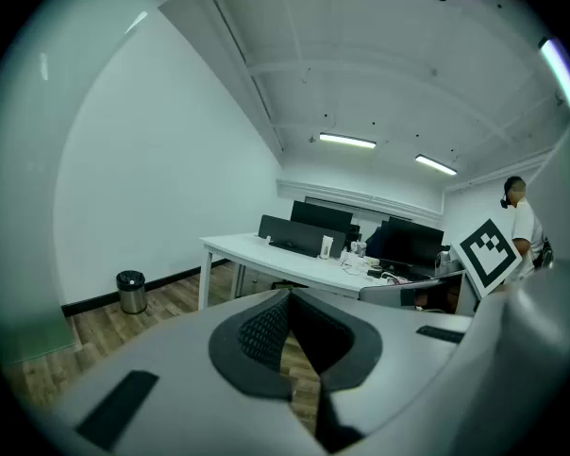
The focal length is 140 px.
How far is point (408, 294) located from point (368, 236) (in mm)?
4324

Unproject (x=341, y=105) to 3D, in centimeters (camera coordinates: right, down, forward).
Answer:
(111.8, -243.9, 217.8)

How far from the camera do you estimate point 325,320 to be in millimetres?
73

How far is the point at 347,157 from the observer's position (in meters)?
3.675

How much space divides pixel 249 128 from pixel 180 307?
2680 millimetres

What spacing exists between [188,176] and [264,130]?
2.186 meters

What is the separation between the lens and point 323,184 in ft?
12.363

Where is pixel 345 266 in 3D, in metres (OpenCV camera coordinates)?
(0.476, 0.307, 1.056)

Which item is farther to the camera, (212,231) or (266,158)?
(266,158)

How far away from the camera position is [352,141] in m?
2.458

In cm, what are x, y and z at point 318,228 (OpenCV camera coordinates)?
(30.4, 0.9, 127.7)

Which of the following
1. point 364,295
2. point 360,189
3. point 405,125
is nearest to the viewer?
point 364,295

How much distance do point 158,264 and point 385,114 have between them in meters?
4.302

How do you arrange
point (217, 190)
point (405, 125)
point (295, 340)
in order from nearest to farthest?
point (295, 340) < point (217, 190) < point (405, 125)

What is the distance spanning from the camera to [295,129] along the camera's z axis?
330.7 cm

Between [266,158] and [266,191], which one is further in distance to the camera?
[266,191]

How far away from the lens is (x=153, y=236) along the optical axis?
108.7cm

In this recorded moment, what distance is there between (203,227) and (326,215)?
5.014ft

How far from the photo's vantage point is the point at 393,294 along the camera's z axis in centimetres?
13.6

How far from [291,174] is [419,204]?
12.757 feet

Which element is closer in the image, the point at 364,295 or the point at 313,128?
the point at 364,295

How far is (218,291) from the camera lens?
155.5cm

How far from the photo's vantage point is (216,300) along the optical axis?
137.3 centimetres
